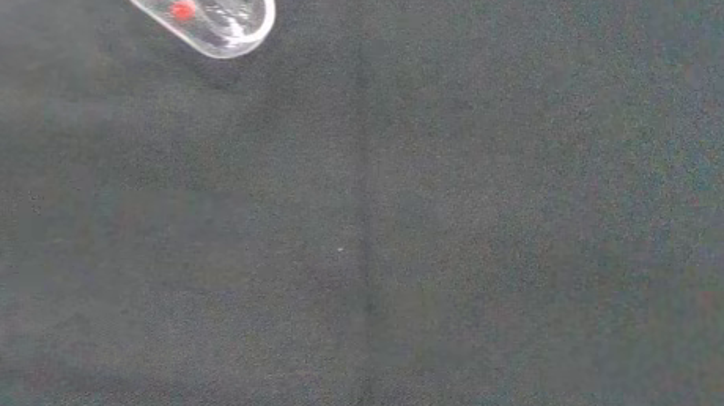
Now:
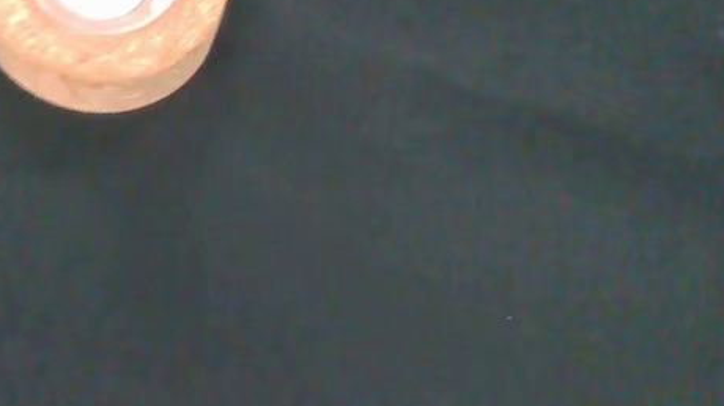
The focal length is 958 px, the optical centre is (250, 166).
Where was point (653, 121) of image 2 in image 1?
[264, 368]
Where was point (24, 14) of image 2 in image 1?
out of view
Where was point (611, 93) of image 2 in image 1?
[209, 342]
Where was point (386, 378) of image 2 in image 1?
out of view
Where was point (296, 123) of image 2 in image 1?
out of view
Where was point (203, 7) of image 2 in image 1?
out of view
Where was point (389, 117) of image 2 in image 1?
out of view
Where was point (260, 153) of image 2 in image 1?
out of view
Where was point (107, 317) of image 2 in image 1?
out of view
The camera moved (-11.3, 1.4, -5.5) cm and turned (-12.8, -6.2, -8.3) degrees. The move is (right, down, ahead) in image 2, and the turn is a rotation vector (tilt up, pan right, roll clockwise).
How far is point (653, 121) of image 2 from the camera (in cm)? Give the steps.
Same point in image 1: (264, 368)
Lens distortion: small
Corrected for the turn = (264, 368) rotated by (12.8, 6.2, 8.3) degrees = (353, 160)
Shift in x = 353 − 653 = -300 px
Pixels from centre = 353 − 250 = 103 px
Depth = (focal length × move right − pixels from centre × move ahead) ÷ shift = (958 × (-11.3) − 103 × (-5.5)) ÷ (-300) = (-10825.4 − (-566.5)) ÷ (-300) = -10258.9 ÷ (-300) = 34.2 cm
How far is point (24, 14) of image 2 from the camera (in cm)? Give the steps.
Same point in image 1: out of view, so can't triangulate
Depth ≈ 27.8 cm
